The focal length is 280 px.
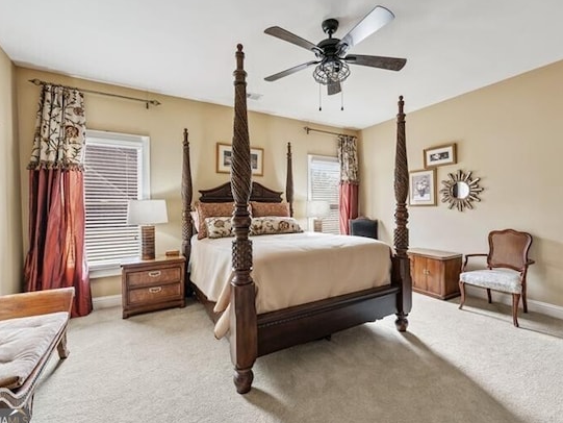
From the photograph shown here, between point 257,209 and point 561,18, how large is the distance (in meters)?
3.71

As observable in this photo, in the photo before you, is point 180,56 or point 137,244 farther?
point 137,244

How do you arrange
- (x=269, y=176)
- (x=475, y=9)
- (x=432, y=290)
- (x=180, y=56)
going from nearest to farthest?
(x=475, y=9) → (x=180, y=56) → (x=432, y=290) → (x=269, y=176)

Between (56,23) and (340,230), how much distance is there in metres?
4.67

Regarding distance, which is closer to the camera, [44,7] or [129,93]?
[44,7]

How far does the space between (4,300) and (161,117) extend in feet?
8.58

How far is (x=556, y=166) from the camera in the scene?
113 inches

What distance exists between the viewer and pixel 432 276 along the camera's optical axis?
145 inches

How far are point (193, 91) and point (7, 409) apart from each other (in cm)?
354

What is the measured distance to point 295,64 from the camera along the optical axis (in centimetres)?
302

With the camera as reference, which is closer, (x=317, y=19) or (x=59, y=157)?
(x=317, y=19)

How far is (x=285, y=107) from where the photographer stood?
4.39 meters

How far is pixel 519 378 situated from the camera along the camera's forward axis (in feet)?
6.25

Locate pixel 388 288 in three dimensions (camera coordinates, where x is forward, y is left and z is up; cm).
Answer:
(264, -104, -74)

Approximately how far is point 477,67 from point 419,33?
1124 millimetres

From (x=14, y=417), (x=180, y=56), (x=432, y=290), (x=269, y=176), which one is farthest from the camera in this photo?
(x=269, y=176)

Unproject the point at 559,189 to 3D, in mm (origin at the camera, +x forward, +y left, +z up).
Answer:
(2846, -3032, 245)

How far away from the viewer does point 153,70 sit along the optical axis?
324cm

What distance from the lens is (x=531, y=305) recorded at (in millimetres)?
3099

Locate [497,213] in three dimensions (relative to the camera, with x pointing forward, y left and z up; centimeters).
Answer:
(338, -277, -2)

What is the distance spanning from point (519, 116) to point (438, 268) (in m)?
2.09

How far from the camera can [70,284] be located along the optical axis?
3.27 metres

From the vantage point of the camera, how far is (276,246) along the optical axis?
2.46 metres
